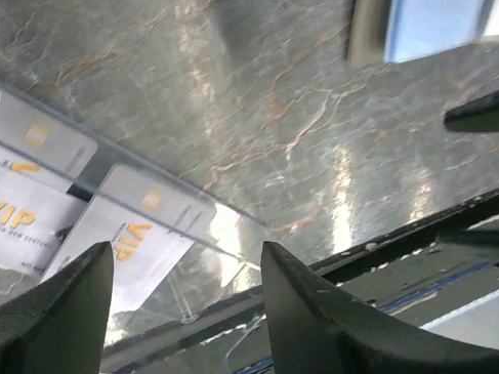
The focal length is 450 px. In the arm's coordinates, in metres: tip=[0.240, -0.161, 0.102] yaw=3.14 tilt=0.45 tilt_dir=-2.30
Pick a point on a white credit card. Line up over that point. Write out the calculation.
White credit card: pixel (5, 217)
Spot straight below the gripper: (129, 140)
Gap right in the picture ≈ -0.066 m
Gap up in the picture ≈ -0.030 m
Picture right, in the arm's axes = (cos(yaw), sin(yaw)) = (cos(3.14), sin(3.14)) = (-1.000, 0.002)
Picture up, in the arm's axes = (-sin(yaw), cos(yaw)) = (-0.002, -1.000)
Move = gap right · picture right + gap up · picture up = -0.066 · (-1.000, 0.002) + (-0.030) · (-0.002, -1.000) = (0.066, 0.030) m
Target = tip + move = (0.240, -0.161) + (0.066, 0.030) = (0.306, -0.131) m
Length of the move = √(0.066² + 0.030²) = 0.072 m
Lined up already (within 0.02 m)? 0.072 ≥ 0.02, so no
